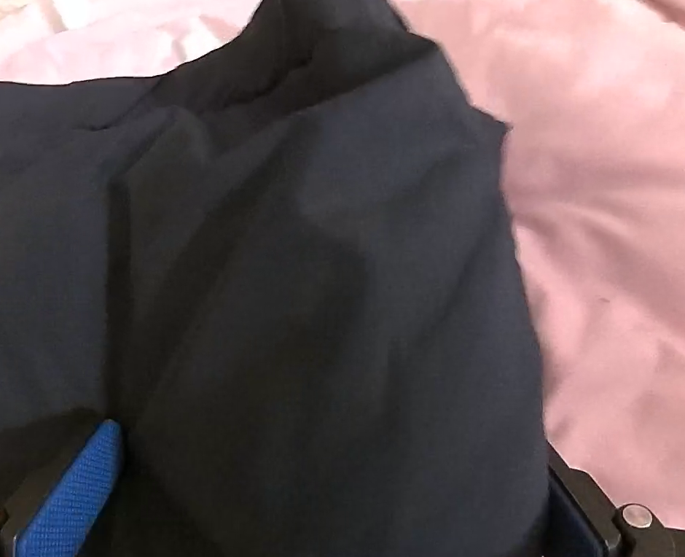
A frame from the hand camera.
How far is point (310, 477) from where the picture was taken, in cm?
7.5 cm
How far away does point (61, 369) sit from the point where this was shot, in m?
0.099 m
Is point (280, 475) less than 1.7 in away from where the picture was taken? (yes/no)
no
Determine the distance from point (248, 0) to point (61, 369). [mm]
474 mm
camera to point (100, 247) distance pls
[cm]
11.4 cm
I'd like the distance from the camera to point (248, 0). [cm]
42.8 cm
